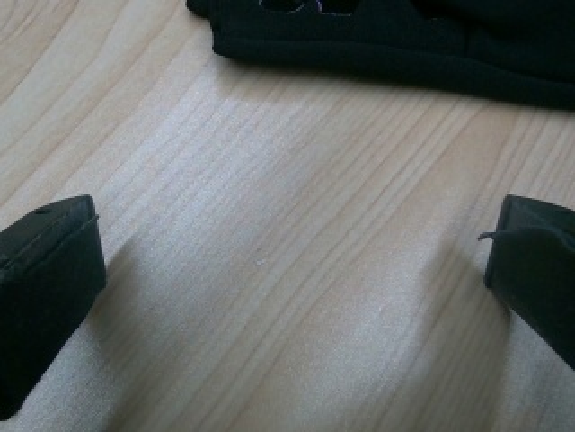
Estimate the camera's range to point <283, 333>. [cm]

~9.1 cm

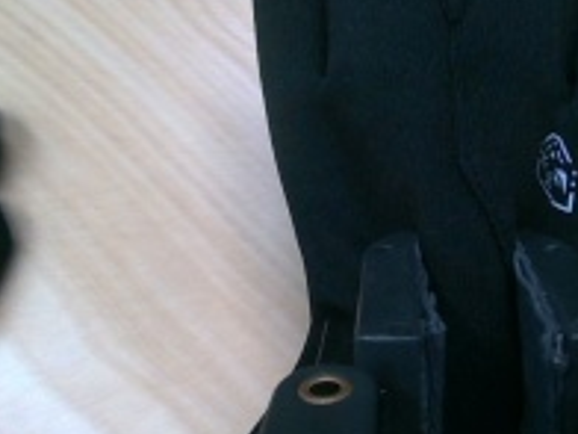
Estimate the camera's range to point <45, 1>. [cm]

~22.4 cm

